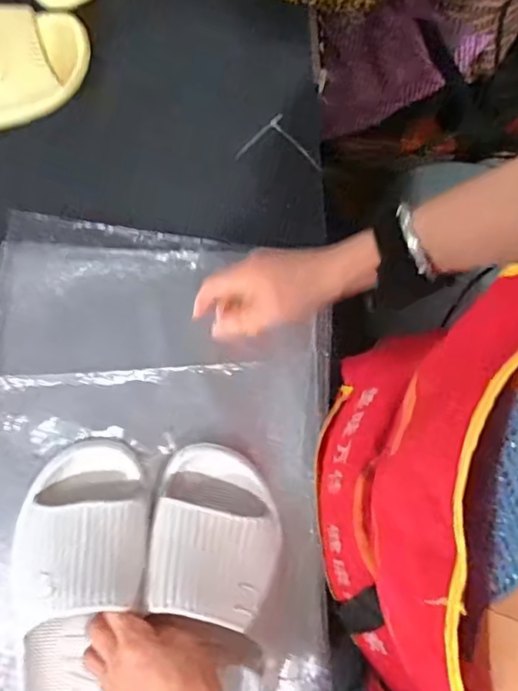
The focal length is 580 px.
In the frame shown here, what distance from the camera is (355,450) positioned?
42.7 centimetres

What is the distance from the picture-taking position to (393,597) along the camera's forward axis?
326 millimetres

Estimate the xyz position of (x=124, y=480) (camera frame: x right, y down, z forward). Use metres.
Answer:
(-0.119, 0.117, 0.487)

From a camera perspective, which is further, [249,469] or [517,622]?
[249,469]

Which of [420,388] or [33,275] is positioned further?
[33,275]

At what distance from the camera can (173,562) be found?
436 mm

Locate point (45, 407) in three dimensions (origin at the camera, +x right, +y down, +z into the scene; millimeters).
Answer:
(-192, 56, 495)

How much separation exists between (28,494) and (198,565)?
0.160m

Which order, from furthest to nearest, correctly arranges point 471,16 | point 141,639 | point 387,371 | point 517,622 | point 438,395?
1. point 471,16
2. point 387,371
3. point 141,639
4. point 438,395
5. point 517,622

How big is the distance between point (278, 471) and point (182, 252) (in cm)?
22.0

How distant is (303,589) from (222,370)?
0.210 meters

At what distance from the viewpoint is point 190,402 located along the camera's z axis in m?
0.524

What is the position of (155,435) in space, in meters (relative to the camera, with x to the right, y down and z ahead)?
(-0.096, 0.082, 0.511)

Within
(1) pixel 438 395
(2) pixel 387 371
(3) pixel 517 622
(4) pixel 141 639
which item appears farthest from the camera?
(2) pixel 387 371

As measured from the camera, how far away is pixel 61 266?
522 millimetres

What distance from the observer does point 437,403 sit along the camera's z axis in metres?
0.327

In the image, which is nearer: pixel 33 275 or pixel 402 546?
pixel 402 546

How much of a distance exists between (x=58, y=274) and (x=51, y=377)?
0.098 metres

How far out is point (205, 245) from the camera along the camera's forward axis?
544 mm

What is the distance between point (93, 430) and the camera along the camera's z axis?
1.648ft

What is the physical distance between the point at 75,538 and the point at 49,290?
223 millimetres

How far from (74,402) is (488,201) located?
361mm

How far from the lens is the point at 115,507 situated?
45.7cm
